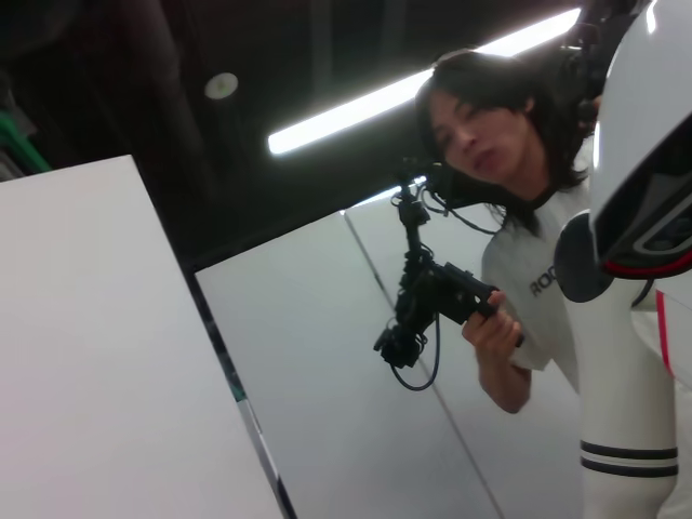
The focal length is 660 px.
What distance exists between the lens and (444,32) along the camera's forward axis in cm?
430.5

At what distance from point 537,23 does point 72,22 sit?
2628mm

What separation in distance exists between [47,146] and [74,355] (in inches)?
107.81

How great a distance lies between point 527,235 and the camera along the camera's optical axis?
1117mm

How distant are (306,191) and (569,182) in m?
4.157

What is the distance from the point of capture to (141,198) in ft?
3.362

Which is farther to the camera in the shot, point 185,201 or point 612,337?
point 185,201

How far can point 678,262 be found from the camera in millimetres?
335

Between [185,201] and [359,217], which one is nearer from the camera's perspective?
[359,217]

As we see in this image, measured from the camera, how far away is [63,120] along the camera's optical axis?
3468 millimetres

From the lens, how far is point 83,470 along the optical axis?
0.842m

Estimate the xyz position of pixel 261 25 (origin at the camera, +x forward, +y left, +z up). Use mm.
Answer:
(3494, 409, 1255)

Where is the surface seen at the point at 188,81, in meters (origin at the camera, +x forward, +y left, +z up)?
(3.707, 0.840, 1.017)

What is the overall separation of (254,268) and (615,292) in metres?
1.164

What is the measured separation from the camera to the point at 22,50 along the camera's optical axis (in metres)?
2.416

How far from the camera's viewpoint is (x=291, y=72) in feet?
13.045

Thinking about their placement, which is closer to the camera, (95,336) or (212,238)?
(95,336)
